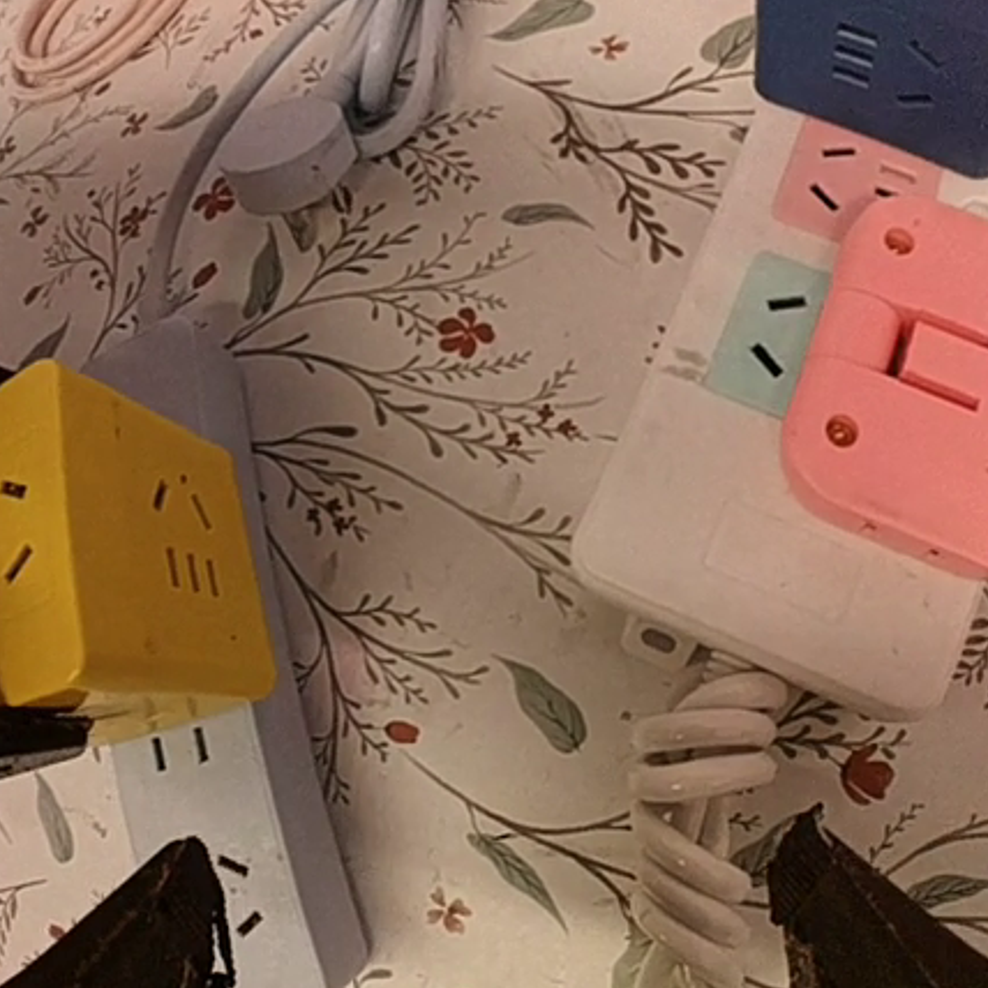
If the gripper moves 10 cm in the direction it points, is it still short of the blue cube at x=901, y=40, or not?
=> No.
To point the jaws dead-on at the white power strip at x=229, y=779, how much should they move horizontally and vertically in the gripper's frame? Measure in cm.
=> left 5.7 / down 3.8
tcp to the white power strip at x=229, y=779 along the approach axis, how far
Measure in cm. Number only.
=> 5.2
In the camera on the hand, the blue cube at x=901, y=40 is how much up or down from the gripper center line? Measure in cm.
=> up 11.2
